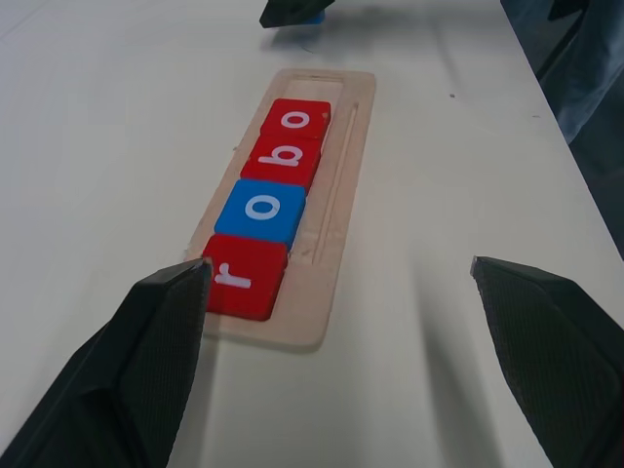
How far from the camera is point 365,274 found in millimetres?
146

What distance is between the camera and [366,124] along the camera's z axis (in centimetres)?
19.6

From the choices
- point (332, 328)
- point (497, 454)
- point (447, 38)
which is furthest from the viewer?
point (447, 38)

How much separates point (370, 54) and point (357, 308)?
0.181 metres

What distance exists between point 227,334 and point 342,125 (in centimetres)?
12.1

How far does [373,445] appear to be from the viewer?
11.1cm

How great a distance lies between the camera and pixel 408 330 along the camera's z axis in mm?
132

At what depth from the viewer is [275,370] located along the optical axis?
0.411 ft

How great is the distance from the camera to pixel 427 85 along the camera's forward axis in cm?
22.2

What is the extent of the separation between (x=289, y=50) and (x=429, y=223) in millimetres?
164

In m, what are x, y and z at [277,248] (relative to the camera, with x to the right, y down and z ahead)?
(-0.013, 0.005, 0.142)

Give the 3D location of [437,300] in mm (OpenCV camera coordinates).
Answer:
(45, 23, 139)

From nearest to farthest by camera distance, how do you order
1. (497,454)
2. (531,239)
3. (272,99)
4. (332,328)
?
(497,454) → (332,328) → (531,239) → (272,99)

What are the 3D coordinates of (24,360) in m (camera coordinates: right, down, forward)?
(-0.099, 0.043, 0.131)

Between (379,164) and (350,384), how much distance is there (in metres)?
0.104

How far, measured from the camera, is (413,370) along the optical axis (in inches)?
4.88

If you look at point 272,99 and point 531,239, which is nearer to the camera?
point 531,239

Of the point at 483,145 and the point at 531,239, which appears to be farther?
the point at 483,145

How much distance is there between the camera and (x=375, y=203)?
0.551ft

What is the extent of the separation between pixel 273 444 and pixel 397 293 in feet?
0.213

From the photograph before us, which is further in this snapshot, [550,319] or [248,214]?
[248,214]

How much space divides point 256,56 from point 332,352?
205 millimetres

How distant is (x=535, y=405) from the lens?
0.253 feet
